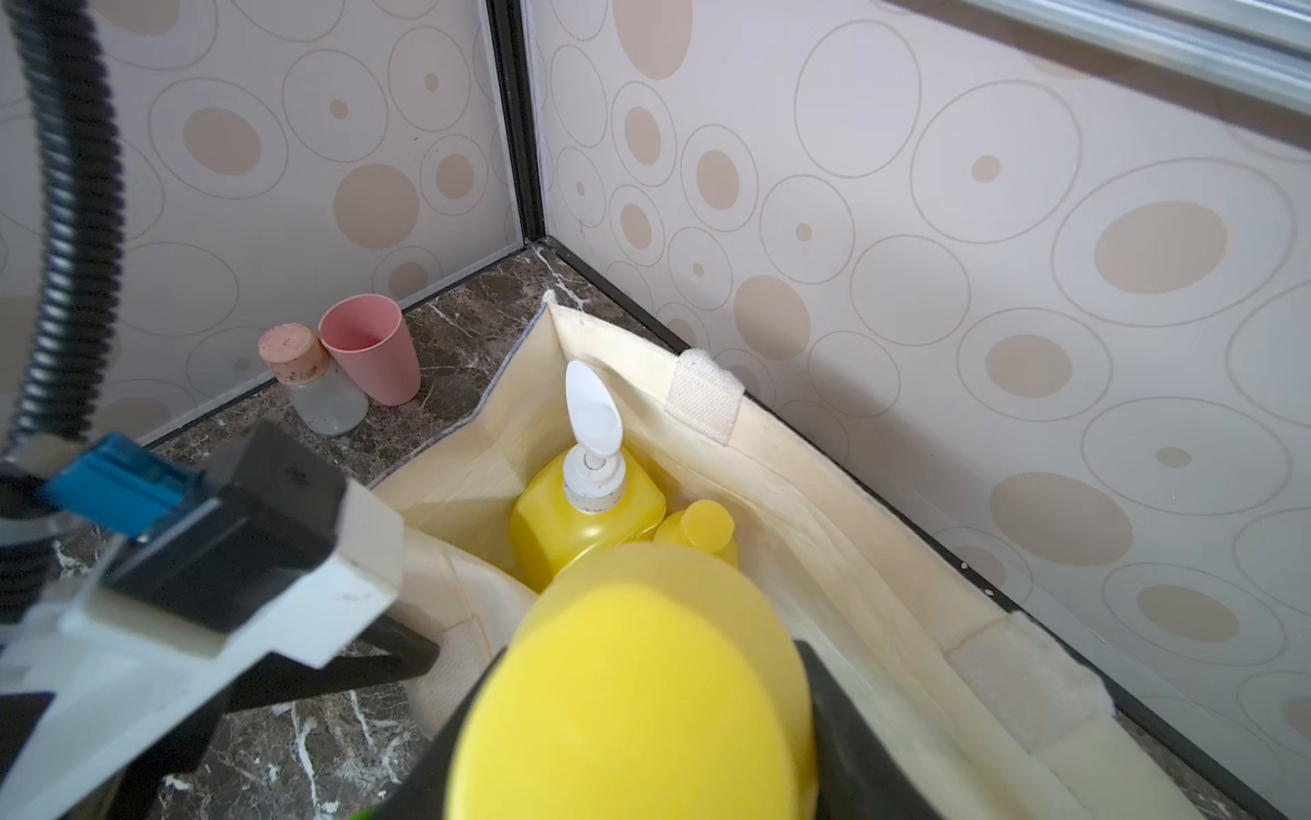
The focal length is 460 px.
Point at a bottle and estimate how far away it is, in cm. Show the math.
Location: (330, 402)
Edges: (289, 397), (333, 360)
Apparent span = √((333 - 289)² + (397 - 360)²) = 57 px
Real span ≈ 5.5 cm
Distance from the camera = focal length · real span / apparent span = 460 · 5.5 / 57 = 44.4 cm
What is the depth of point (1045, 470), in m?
0.420
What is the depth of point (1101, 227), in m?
0.307
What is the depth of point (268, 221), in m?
0.511
